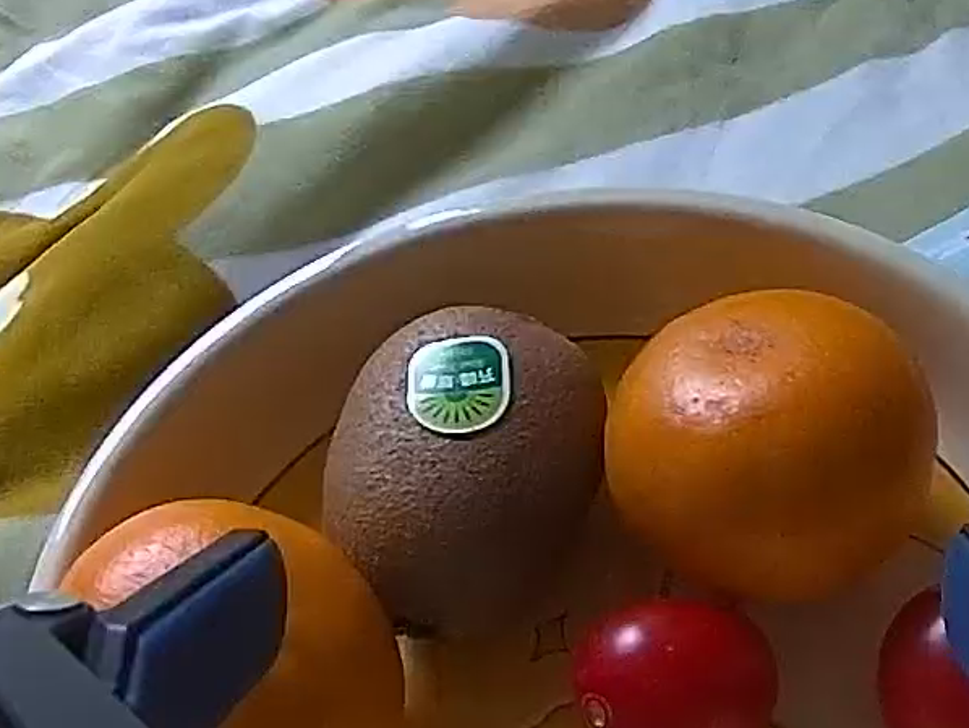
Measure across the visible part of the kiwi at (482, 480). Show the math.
True size ≈ 4.7 cm
Edges: (343, 411), (579, 529)
Apparent size = √((579 − 343)² + (529 − 411)²) = 264 px
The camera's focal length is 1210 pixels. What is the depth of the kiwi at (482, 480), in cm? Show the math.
Distance from the camera = focal length × true size / apparent size = 1210 × 4.7 / 264 = 21.5 cm
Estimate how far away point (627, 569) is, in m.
0.22
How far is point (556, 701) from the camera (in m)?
0.20
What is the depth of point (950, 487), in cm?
22.5
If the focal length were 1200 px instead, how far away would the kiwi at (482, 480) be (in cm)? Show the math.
Distance from the camera = focal length × true size / apparent size = 1200 × 4.7 / 264 = 21.4 cm
